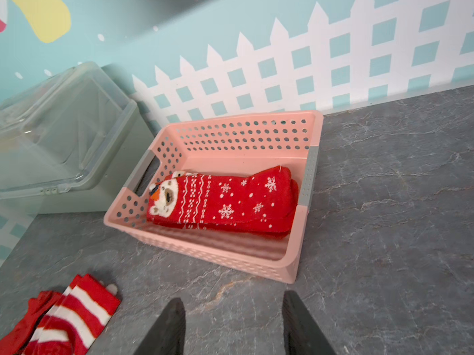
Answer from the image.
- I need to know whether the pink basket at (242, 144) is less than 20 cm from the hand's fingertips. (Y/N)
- N
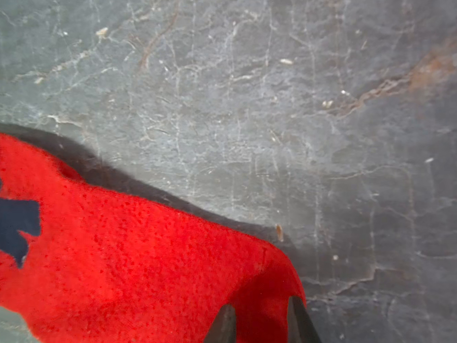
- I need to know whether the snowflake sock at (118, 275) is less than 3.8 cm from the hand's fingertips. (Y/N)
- N
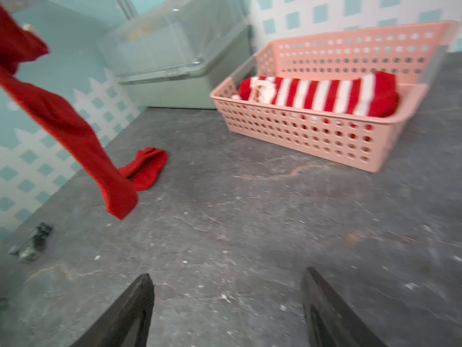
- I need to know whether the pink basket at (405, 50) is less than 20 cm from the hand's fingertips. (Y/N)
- N
